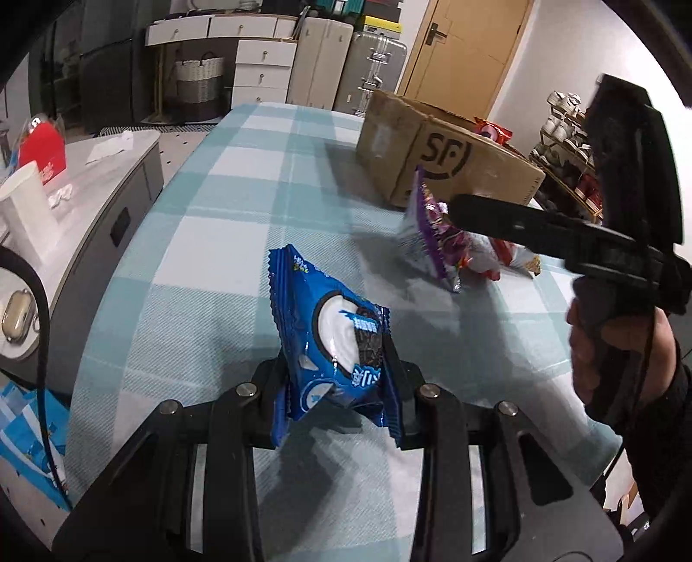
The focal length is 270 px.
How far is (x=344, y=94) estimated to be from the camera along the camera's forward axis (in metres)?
1.51

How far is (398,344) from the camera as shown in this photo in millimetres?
174

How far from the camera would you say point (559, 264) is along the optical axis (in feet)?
1.12

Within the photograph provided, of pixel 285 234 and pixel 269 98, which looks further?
pixel 269 98

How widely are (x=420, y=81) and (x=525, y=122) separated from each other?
3.988 ft

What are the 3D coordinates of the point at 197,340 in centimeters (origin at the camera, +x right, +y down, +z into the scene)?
(-8.7, 4.1, 14.4)

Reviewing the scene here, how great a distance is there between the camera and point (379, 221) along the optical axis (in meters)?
0.27

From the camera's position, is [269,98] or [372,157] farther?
[269,98]

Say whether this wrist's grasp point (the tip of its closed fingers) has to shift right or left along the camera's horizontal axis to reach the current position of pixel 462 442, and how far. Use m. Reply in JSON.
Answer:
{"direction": "right", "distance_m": 0.032}

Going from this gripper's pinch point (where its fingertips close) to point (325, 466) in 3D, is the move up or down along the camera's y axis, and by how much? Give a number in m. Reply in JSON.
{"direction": "down", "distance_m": 0.064}

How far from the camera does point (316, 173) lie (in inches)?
12.22

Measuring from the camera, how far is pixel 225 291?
17.2 centimetres

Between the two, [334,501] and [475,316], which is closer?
[334,501]

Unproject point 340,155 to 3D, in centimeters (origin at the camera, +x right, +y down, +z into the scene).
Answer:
(0.2, -17.2, 36.5)

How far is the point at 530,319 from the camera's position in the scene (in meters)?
0.23

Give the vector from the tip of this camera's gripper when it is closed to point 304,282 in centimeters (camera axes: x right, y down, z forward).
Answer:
(-1.2, -3.1, -3.5)

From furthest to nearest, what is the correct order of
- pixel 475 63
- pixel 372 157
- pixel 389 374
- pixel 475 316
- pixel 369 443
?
pixel 475 63, pixel 372 157, pixel 475 316, pixel 369 443, pixel 389 374

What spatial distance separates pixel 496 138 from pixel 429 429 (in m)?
0.40

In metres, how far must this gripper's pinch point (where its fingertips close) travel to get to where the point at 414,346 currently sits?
0.07

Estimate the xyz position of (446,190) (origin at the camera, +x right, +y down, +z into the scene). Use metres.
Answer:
(0.113, -0.088, 0.258)

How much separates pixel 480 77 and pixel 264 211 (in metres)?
3.15

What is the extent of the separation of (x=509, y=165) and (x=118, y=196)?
0.67 metres

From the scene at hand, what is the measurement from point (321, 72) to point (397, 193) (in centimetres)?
164.6

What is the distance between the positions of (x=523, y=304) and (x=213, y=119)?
88.16 inches

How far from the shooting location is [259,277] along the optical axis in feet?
0.61

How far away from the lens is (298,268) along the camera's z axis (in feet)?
0.32

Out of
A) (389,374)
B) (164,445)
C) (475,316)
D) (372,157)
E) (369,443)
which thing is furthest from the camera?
(372,157)
